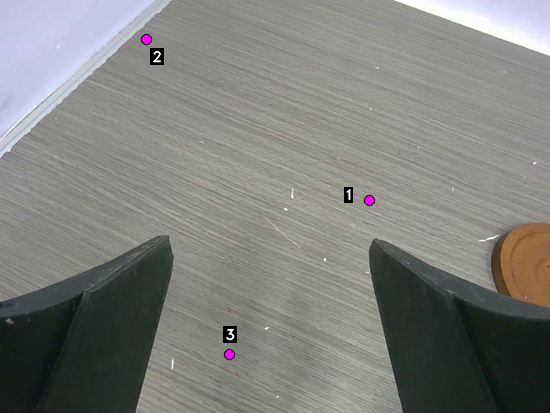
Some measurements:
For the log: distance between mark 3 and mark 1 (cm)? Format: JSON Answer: {"estimate_cm": 17.8}
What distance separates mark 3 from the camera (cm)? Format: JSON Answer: {"estimate_cm": 23.6}
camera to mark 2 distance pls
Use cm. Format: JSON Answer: {"estimate_cm": 38.2}
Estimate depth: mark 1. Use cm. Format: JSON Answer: {"estimate_cm": 31.1}
